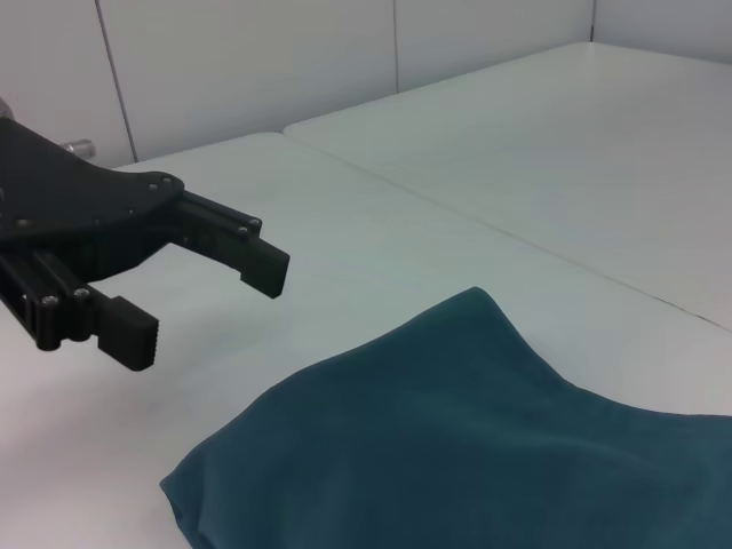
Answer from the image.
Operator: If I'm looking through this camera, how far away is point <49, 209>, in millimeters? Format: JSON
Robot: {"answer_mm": 295}
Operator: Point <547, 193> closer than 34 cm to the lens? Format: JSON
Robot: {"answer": false}
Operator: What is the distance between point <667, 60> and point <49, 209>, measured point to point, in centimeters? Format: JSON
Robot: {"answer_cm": 98.1}
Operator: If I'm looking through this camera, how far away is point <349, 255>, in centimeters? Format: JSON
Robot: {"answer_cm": 58.0}
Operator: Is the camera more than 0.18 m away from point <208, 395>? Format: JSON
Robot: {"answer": true}
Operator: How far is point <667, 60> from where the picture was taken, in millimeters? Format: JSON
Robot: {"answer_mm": 1037}
